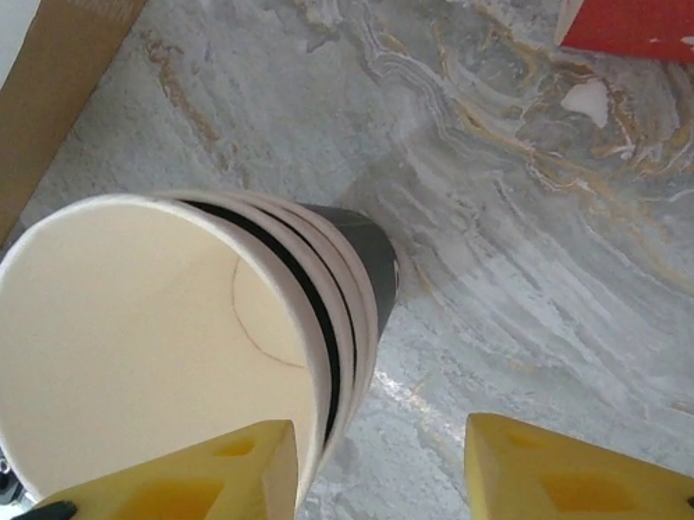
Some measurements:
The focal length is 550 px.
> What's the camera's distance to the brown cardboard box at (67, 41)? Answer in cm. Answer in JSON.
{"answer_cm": 26.2}
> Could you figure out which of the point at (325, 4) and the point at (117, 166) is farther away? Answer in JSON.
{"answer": "point at (117, 166)"}
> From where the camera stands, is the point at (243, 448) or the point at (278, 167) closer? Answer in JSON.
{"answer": "point at (243, 448)"}
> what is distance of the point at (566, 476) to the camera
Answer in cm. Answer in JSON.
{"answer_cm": 7.1}
